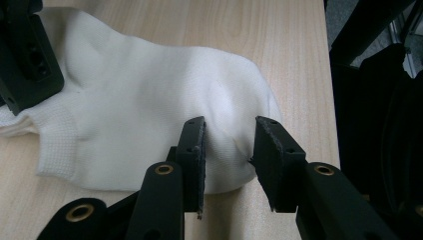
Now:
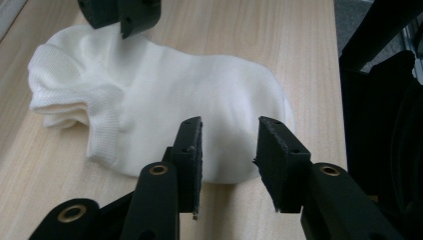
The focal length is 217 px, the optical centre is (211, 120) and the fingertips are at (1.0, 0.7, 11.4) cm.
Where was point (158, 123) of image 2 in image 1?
[127, 128]
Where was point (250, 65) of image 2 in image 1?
[233, 58]
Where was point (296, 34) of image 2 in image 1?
[283, 24]
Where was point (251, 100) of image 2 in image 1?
[233, 99]
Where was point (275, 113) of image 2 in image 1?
[260, 111]
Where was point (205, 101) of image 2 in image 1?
[180, 101]
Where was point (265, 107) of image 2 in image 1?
[248, 106]
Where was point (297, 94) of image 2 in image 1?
[285, 89]
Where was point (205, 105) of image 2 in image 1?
[180, 106]
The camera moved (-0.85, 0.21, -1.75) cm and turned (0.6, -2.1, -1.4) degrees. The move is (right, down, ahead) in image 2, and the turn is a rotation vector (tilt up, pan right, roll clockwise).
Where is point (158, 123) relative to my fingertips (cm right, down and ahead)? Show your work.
Same point in image 1: (127, 128)
Lens distortion: small
Without the rotation = (127, 128) rotated by (-0.6, 2.1, 1.4) degrees = (136, 128)
Shift in x = 136 - 158 = -22 px
Pixels from centre = 136 - 211 = -75 px
Depth = (focal length * move right - pixels from centre * move ahead) / shift = (217 * (-0.85) - (-75) * (-1.75)) / (-22) = (-184.45 - 131.25) / (-22) = -315.7 / (-22) = 14.3 cm
Right of the camera = (x - centre x) * depth / focal length = (158 - 211) * 14.3 / 217 = -3.5 cm
Down from the camera = (y - centre y) * depth / focal length = (123 - 120) * 14.3 / 217 = 0.2 cm
Offset = (right, down, depth) - fingertips = (-3.5, 0.2, 14.3) - (1.0, 0.7, 11.4) = (-4.5, -0.5, 2.9) cm
Would the fingertips close on that exact spot? no
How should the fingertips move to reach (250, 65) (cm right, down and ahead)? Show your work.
Same point in image 1: (233, 58)
Lens distortion: small
Without the rotation = (233, 58) rotated by (-0.6, 2.1, 1.4) degrees = (242, 61)
Shift in x = 242 - 250 = -8 px, too small to triangulate
Estimated depth ~ 14.5 cm
Right of the camera = (x - centre x) * depth / focal length = (250 - 211) * 14.5 / 217 = 2.6 cm
Down from the camera = (y - centre y) * depth / focal length = (65 - 120) * 14.5 / 217 = -3.7 cm
Offset = (right, down, depth) - fingertips = (2.6, -3.7, 14.5) - (1.0, 0.7, 11.4) = (1.6, -4.4, 3.1) cm
Would the fingertips close on that exact spot? no
